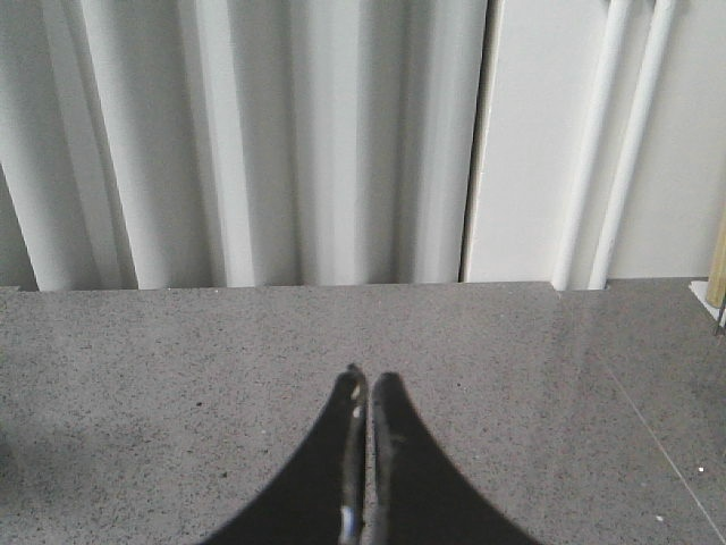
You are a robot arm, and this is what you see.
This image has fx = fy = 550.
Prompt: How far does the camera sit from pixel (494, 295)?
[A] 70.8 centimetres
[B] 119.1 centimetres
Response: [A] 70.8 centimetres

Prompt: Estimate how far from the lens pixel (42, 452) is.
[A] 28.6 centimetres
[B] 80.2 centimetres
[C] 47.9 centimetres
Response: [C] 47.9 centimetres

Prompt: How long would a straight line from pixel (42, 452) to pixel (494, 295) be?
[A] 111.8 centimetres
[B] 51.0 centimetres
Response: [B] 51.0 centimetres

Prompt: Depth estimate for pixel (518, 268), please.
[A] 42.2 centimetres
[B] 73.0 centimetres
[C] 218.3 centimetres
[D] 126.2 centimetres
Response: [B] 73.0 centimetres

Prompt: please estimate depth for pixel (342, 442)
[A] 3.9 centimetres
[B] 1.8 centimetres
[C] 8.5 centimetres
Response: [C] 8.5 centimetres

